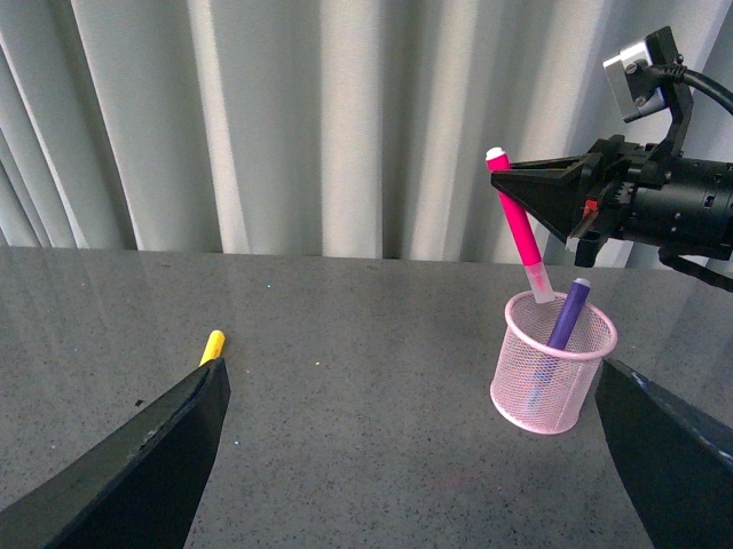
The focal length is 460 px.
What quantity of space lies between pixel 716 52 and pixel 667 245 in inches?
17.31

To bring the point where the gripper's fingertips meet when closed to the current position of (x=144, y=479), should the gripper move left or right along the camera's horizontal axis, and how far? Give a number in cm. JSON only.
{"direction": "left", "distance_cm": 4.3}

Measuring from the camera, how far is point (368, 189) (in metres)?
0.61

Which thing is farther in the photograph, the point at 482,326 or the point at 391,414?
the point at 482,326

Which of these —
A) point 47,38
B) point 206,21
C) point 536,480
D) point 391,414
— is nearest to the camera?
point 536,480

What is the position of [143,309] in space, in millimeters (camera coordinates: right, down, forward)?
(-265, 33, 542)

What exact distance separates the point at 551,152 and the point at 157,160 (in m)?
0.51

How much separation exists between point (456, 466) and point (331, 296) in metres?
0.28

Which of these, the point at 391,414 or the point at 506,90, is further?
the point at 506,90

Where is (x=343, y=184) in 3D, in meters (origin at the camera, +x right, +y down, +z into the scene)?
(-0.031, -0.128, 0.606)

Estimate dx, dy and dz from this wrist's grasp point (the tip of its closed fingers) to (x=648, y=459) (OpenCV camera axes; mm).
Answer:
(43, 12, -18)

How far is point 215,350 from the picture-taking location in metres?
0.47

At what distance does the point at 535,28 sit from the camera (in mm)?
529

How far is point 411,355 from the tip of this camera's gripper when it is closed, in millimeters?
392

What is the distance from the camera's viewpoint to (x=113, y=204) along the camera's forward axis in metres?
0.66

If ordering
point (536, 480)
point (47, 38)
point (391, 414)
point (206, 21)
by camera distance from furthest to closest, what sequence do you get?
point (47, 38)
point (206, 21)
point (391, 414)
point (536, 480)

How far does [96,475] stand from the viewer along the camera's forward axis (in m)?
0.07

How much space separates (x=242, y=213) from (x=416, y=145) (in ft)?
0.83

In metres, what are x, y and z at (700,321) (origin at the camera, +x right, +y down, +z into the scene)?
(0.418, 0.050, 0.566)

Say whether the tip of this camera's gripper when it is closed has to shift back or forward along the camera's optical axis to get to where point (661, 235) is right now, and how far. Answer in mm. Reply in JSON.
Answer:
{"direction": "forward", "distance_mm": 159}

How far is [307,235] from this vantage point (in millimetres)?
694

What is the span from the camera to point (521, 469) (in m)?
0.37

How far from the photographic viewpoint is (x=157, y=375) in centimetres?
44.7

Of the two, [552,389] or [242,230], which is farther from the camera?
[242,230]

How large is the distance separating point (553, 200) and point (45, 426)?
445 mm

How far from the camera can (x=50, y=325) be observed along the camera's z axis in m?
0.51

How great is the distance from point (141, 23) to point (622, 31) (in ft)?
1.84
